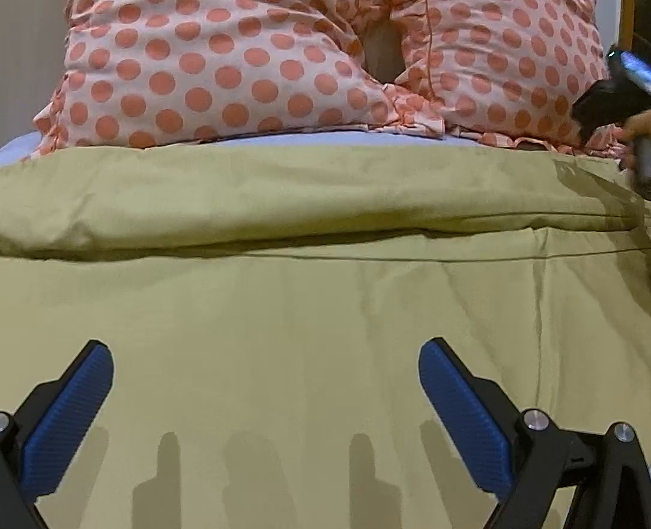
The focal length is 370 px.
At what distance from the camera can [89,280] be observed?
7.35 inches

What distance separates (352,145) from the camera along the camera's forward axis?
36.7 cm

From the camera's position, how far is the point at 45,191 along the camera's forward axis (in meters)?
0.271

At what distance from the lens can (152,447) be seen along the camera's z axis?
0.124 metres

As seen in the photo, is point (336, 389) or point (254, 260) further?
point (254, 260)

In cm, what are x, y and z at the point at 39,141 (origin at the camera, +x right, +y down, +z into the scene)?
(-40.3, -17.4, 38.7)

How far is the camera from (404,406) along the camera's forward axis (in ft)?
0.495

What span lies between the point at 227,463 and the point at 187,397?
0.037 metres

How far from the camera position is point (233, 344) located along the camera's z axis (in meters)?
0.170

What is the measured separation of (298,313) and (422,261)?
8.8 centimetres

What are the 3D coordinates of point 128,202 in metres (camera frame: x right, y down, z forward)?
(-0.126, -0.039, 0.211)

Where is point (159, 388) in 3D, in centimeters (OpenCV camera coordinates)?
(-7.2, 5.7, 14.6)

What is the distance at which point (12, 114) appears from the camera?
1.447 feet

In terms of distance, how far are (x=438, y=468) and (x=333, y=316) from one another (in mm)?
93

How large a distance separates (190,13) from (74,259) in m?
0.320

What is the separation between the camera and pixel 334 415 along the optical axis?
0.147 metres

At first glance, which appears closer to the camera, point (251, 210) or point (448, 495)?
point (448, 495)

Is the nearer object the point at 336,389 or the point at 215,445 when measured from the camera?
the point at 215,445

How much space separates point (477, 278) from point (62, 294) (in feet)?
0.825

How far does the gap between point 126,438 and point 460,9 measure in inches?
21.65

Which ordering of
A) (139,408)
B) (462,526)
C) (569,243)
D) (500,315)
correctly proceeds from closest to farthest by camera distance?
(462,526), (139,408), (500,315), (569,243)

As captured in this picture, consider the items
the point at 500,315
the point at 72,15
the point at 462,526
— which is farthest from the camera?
the point at 72,15

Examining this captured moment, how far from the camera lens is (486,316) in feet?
0.635
